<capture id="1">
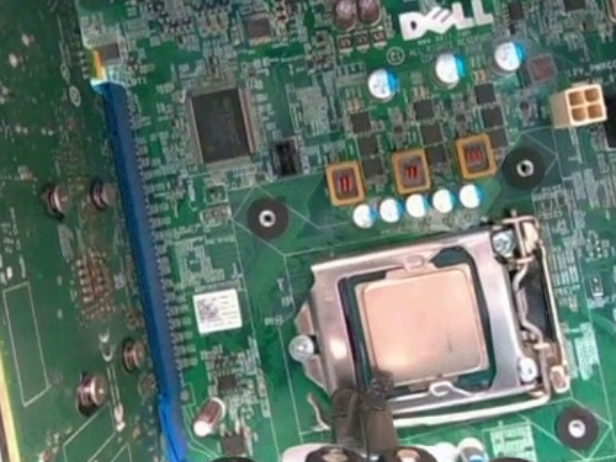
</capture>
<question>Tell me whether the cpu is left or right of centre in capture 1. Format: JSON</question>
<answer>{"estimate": "right"}</answer>
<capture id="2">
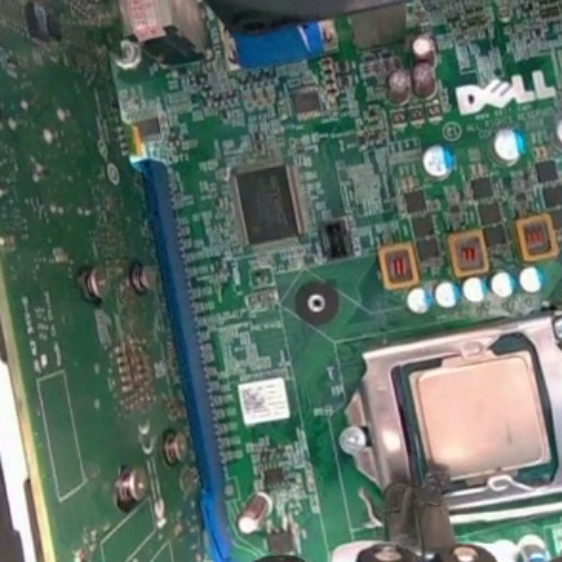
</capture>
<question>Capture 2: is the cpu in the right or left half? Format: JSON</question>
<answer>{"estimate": "right"}</answer>
